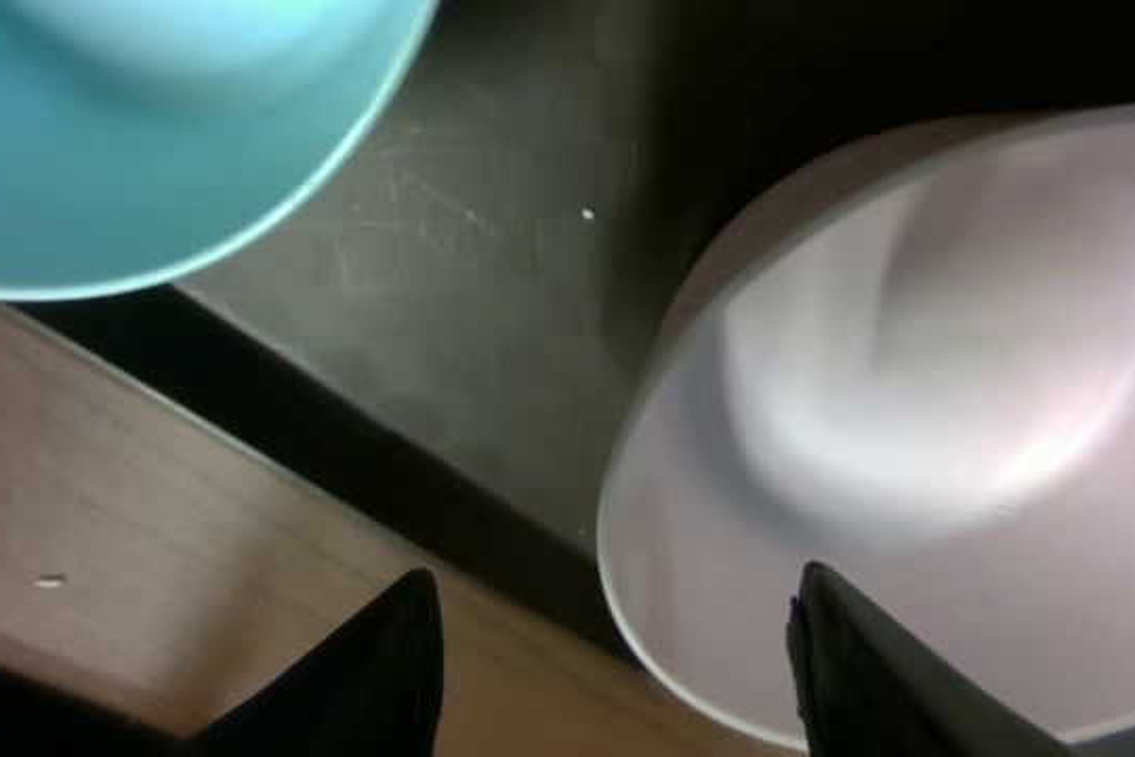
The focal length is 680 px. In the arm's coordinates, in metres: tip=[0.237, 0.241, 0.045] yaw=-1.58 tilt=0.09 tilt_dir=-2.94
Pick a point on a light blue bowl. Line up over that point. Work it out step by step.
Light blue bowl: pixel (110, 188)
Where the gripper would land: (601, 399)
Offset right in the image ≈ -0.070 m
Offset up in the image ≈ 0.052 m
Image right, in the arm's axes = (cos(yaw), sin(yaw)) = (cos(-1.58), sin(-1.58)) = (-0.009, -1.000)
Image up, in the arm's axes = (-sin(yaw), cos(yaw)) = (1.000, -0.009)
Move = offset right × image right + offset up × image up = -0.070 × (-0.009, -1.000) + 0.052 × (1.000, -0.009) = (0.053, 0.070) m
New position = tip + move = (0.237, 0.241) + (0.053, 0.070) = (0.290, 0.311) m
Distance to move = √(0.053² + 0.070²) = 0.088 m
Lined up already (within 0.02 m)? 0.088 ≥ 0.02, so no
